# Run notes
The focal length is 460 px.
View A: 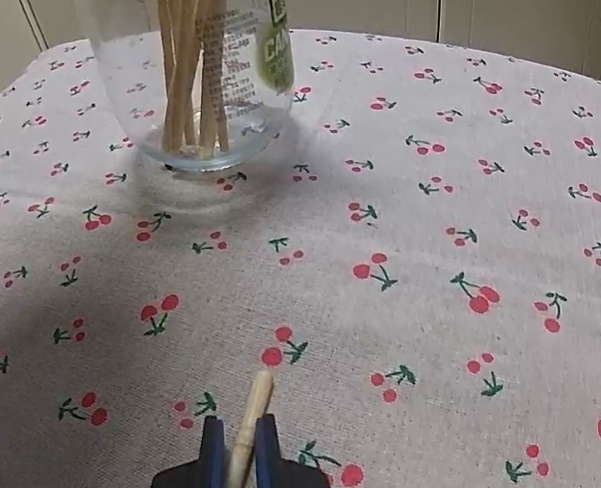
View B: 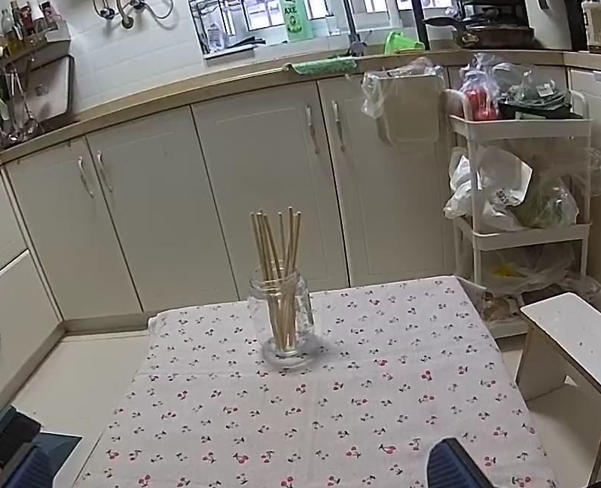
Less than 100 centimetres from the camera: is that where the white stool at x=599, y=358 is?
yep

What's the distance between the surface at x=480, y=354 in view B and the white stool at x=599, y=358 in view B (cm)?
38.8 centimetres

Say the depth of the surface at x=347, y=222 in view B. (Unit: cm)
141.0 centimetres

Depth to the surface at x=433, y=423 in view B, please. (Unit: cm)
46.2 centimetres

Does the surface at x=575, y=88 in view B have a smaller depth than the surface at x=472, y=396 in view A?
nope

